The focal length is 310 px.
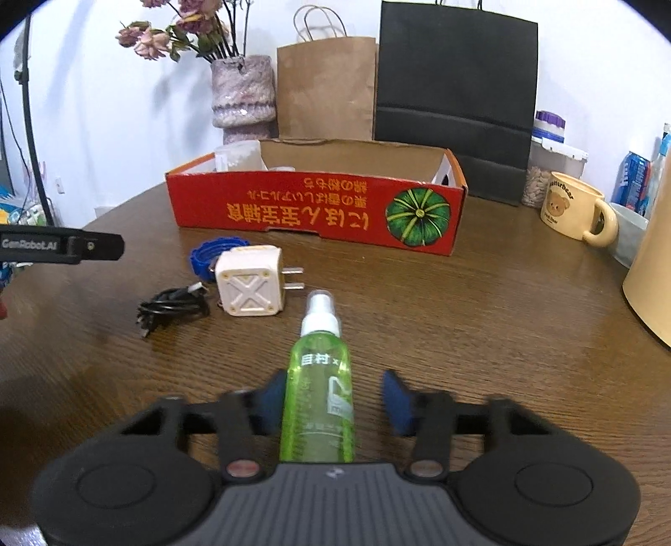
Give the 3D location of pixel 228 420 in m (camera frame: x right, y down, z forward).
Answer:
(-0.029, 0.031, 0.075)

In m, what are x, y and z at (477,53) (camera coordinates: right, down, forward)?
(0.210, -0.373, 0.316)

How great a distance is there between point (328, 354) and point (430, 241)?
19.1cm

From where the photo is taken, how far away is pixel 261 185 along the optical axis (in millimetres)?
286

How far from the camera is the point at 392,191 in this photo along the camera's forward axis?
0.852ft

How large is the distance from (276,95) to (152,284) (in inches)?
19.45

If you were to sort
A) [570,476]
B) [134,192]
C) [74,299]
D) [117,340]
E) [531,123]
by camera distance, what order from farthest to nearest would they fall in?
[134,192]
[531,123]
[74,299]
[117,340]
[570,476]

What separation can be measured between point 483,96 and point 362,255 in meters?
0.340

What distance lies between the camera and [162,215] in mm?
393

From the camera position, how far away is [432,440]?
0.221 feet

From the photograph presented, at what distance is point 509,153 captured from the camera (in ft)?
1.280

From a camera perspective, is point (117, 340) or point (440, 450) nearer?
point (440, 450)

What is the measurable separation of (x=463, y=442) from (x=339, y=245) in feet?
0.710

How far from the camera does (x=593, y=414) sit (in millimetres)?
141

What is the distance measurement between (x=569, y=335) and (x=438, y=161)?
333 millimetres

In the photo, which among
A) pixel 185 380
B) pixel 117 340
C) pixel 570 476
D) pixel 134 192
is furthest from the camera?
pixel 134 192

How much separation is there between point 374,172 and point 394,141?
6.3 cm

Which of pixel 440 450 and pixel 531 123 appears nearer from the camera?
pixel 440 450

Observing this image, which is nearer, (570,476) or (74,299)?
(570,476)

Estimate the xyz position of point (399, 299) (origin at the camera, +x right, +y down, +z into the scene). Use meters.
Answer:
(0.048, -0.003, 0.235)

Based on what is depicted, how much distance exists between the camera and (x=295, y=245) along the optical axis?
0.990ft

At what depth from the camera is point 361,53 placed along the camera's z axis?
1.367 feet

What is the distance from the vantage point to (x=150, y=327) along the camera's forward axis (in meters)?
0.199
